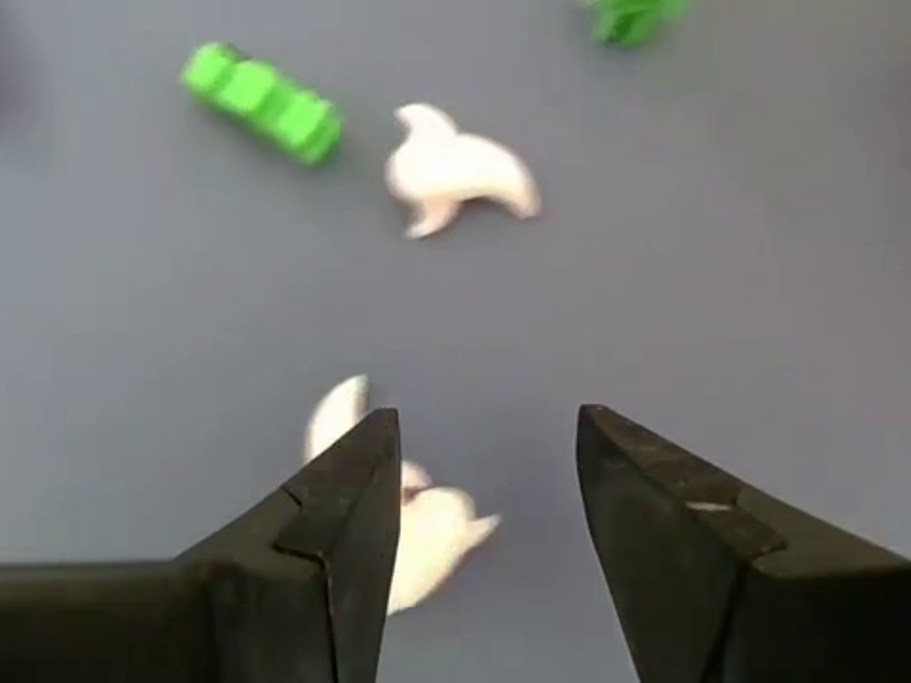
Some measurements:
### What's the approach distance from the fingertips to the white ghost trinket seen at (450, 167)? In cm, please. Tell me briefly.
I'd say 3.8 cm.

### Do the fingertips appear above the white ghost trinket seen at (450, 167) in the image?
No.

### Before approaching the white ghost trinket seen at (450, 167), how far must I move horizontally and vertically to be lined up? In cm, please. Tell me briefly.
That's 0.6 cm to the left and 4.4 cm up.

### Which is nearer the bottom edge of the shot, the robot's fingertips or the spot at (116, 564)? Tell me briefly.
The spot at (116, 564) is nearer the bottom of the shot than the robot's fingertips.

